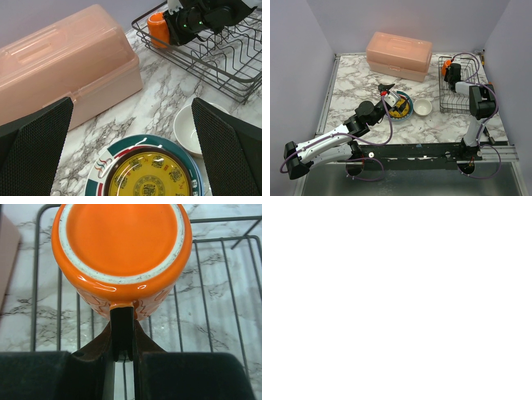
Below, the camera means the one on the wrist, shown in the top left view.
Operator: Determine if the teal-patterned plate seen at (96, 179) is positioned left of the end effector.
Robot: Yes
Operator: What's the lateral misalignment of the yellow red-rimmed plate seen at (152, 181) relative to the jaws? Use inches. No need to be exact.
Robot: 1 inch right
